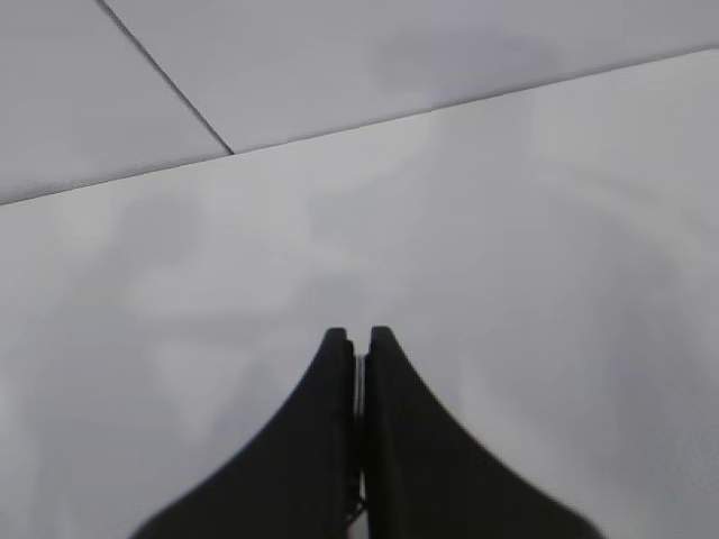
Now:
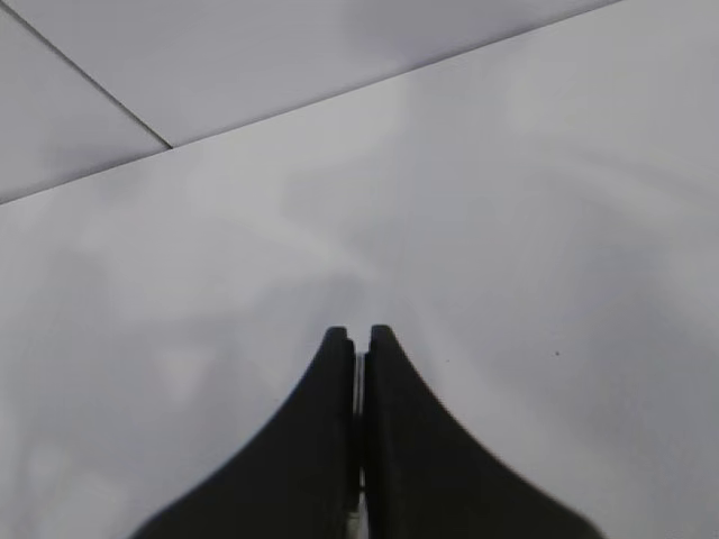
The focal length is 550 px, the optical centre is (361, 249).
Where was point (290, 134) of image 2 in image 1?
[352, 151]
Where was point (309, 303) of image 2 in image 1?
[360, 317]
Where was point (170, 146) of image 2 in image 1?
[232, 152]
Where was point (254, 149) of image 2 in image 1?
[315, 163]
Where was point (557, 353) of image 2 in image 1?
[610, 390]
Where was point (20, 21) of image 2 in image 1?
[116, 21]
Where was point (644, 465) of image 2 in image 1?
[692, 509]
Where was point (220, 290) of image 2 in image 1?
[272, 295]
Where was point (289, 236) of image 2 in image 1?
[344, 249]
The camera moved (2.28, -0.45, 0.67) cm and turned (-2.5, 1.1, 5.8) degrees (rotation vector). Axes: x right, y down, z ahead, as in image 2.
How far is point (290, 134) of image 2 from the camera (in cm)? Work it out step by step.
In image 1: (352, 151)
Lens distortion: small
Corrected for the turn = (352, 151) rotated by (2.5, -1.1, -5.8) degrees = (330, 128)
Disparity in x = 330 - 290 = 40 px
Pixels from centre = 330 - 361 = -31 px
Depth = (focal length × move right - pixels from centre × move ahead) / disparity = (550 × 2.28 - (-31) × 0.67) / 40 = (1254 - (-20.77)) / 40 = 1274.77 / 40 = 31.9 cm
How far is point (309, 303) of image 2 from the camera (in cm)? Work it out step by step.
In image 1: (360, 317)
Lens distortion: small
Corrected for the turn = (360, 317) rotated by (2.5, -1.1, -5.8) degrees = (355, 293)
Disparity in x = 355 - 309 = 46 px
Pixels from centre = 355 - 361 = -6 px
Depth = (focal length × move right - pixels from centre × move ahead) / disparity = (550 × 2.28 - (-6) × 0.67) / 46 = (1254 - (-4.02)) / 46 = 1258.02 / 46 = 27.3 cm
